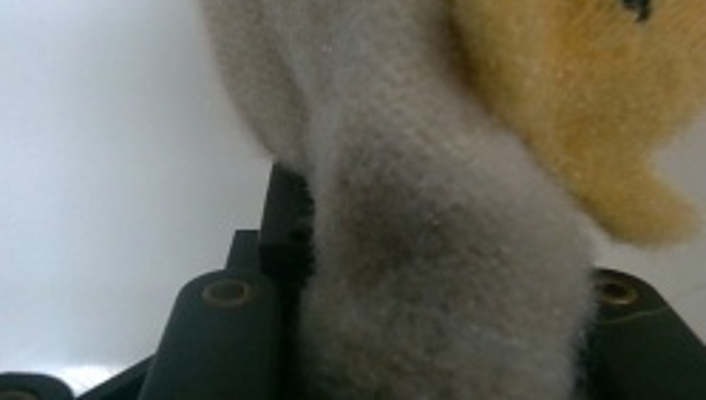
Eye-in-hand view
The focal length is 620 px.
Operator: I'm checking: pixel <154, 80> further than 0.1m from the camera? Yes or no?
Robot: yes
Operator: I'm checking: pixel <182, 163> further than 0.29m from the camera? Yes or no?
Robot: no
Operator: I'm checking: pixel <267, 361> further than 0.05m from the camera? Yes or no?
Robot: yes
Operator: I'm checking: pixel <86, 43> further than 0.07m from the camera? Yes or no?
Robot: yes
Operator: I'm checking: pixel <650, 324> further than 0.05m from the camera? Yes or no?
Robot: yes
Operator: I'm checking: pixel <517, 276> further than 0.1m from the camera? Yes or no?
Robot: no
